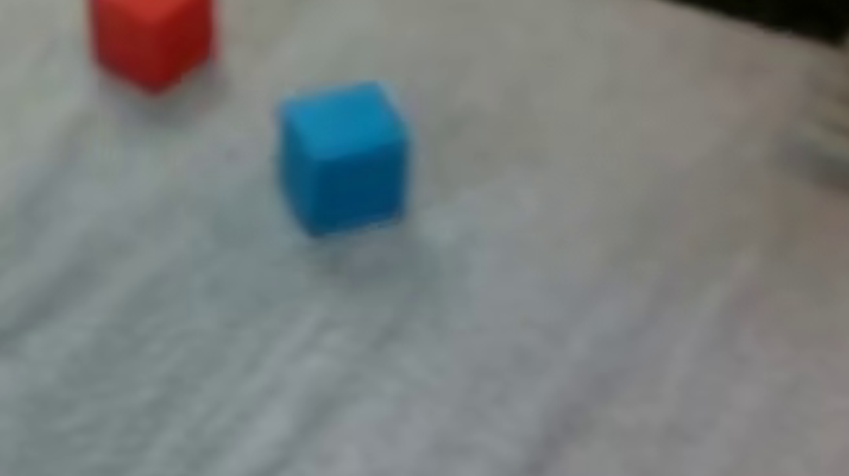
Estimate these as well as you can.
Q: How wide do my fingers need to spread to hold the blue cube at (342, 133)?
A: 4.9 centimeters
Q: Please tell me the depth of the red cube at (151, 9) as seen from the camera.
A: 63.0 centimeters
